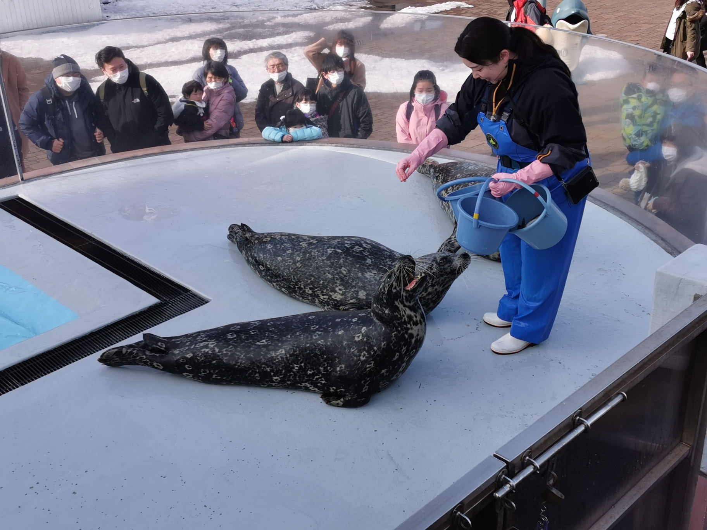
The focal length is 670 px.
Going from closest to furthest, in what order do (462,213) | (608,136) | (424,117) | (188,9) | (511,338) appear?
(462,213), (511,338), (608,136), (424,117), (188,9)

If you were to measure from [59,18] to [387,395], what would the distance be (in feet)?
22.0

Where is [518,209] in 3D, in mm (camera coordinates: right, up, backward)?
(804, 274, -3256)

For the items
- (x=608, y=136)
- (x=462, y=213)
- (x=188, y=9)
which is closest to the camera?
(x=462, y=213)

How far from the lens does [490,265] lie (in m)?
4.52

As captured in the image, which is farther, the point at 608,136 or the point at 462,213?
the point at 608,136

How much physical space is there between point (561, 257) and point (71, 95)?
4.67m

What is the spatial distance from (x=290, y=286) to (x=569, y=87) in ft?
6.51

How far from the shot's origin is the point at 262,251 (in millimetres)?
4324

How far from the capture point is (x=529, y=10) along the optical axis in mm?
6828

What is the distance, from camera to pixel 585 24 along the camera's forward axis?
21.5ft

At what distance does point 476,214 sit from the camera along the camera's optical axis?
9.69 ft

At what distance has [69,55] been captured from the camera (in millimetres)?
5988

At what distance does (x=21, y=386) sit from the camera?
3.46m

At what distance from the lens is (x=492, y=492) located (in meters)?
1.46

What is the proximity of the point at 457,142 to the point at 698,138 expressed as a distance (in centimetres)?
206

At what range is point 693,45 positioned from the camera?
309 inches

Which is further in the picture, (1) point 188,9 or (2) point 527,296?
(1) point 188,9

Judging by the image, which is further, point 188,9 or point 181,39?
point 188,9

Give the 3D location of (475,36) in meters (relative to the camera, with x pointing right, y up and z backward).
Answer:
(0.53, 1.00, -2.91)

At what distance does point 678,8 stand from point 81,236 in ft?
23.6

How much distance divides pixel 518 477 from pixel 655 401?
0.86 meters

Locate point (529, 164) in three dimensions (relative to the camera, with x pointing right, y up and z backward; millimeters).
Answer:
(828, 474, -3131)
